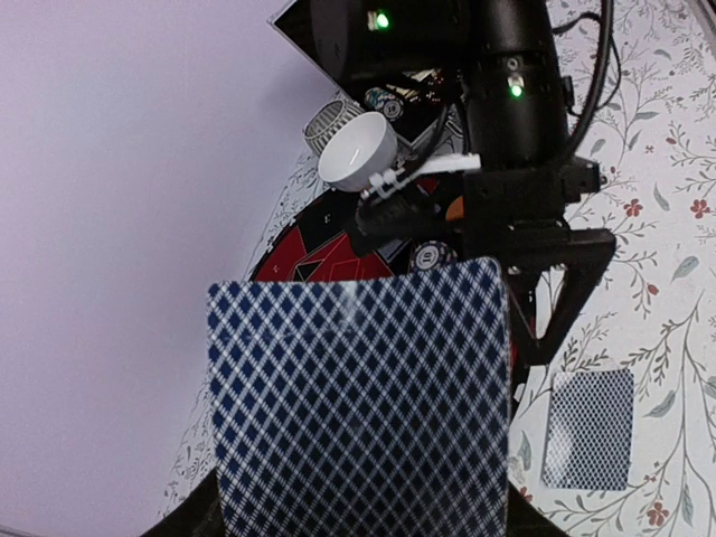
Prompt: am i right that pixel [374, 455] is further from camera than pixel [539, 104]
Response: no

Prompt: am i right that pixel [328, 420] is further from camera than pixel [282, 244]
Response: no

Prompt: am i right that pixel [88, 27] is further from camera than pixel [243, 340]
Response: yes

